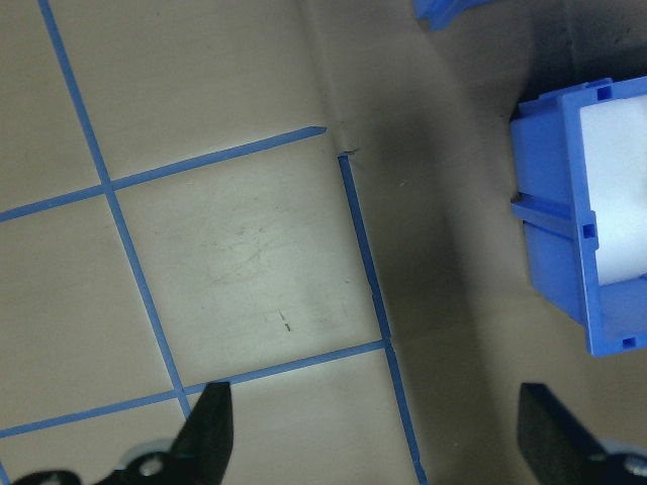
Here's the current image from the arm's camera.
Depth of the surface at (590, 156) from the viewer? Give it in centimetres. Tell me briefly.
Around 43.5 centimetres.
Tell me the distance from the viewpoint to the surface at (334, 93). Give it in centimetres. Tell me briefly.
Roughly 45.8 centimetres from the viewpoint.
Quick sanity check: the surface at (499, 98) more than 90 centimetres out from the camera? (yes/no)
no
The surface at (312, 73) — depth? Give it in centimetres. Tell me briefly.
I'd say 45.5 centimetres.
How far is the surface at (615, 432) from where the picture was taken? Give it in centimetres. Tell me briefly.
About 52.1 centimetres from the camera.
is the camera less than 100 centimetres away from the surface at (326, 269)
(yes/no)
yes
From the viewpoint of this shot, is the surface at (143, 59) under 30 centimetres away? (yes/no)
no
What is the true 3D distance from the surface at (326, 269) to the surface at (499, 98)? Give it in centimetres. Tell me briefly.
Approximately 24.2 centimetres.
